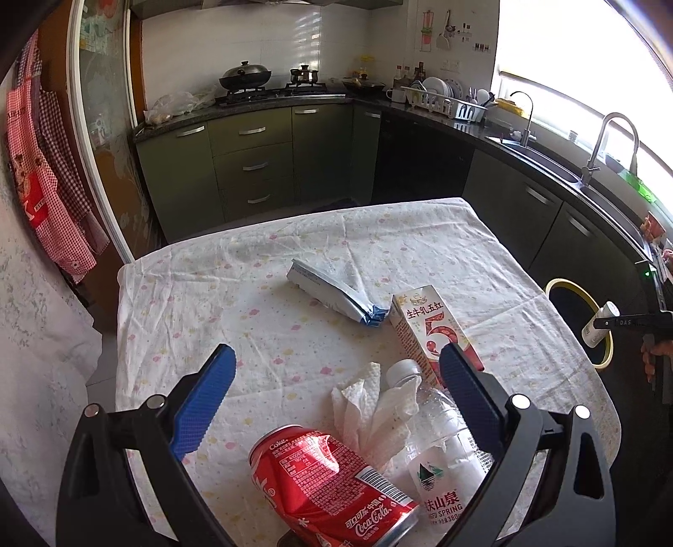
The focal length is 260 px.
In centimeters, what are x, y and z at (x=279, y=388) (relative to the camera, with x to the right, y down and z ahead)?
(-5.1, 10.2, 22.2)

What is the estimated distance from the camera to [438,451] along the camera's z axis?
130 millimetres

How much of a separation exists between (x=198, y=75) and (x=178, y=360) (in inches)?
70.44

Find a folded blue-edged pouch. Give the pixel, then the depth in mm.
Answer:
[332, 293], 281 mm

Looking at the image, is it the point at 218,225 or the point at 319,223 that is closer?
the point at 319,223

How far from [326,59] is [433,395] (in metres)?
2.121

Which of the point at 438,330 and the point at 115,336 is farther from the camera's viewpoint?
the point at 115,336

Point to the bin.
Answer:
[560, 285]

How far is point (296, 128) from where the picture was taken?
4.166 ft

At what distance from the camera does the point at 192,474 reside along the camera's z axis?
0.151 metres

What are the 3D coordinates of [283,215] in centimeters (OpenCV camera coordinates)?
(-33.4, -40.9, 163.8)

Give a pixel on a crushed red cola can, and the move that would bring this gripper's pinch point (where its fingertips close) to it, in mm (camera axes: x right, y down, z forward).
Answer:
(328,484), offset (-3, 89, -12)

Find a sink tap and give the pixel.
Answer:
(596, 152)

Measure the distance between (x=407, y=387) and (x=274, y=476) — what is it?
0.375 ft

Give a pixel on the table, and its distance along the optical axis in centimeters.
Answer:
[210, 286], 30.4 centimeters

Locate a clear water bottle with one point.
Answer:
[442,446]

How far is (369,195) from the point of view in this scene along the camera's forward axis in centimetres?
155.4

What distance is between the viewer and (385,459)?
0.140m

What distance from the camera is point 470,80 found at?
1.033 metres

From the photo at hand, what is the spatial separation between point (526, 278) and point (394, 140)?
3.545 ft

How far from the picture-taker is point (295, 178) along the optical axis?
1494 millimetres

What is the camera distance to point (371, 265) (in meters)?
0.344

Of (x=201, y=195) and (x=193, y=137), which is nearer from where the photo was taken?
(x=193, y=137)
